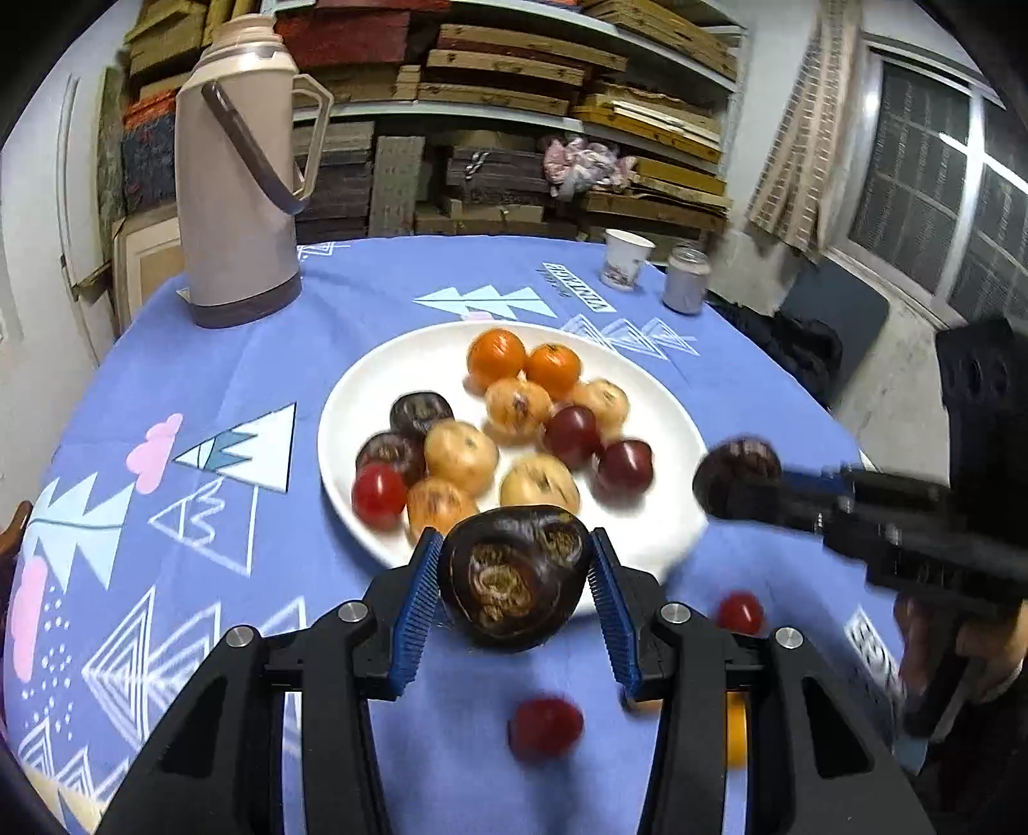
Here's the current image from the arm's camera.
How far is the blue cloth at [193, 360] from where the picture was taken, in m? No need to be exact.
Looking through the camera, the blue cloth at [193, 360] is about 0.31m away.
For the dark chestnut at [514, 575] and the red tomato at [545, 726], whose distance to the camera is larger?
Of the pair the dark chestnut at [514, 575] and the red tomato at [545, 726], the one farther out is the red tomato.
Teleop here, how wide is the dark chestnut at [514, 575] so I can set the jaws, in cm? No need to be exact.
The real-world width of the dark chestnut at [514, 575] is close to 4cm.
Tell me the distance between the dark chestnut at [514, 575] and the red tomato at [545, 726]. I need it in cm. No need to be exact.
A straight line from the dark chestnut at [514, 575] to the red tomato at [545, 726] would be 9cm long.
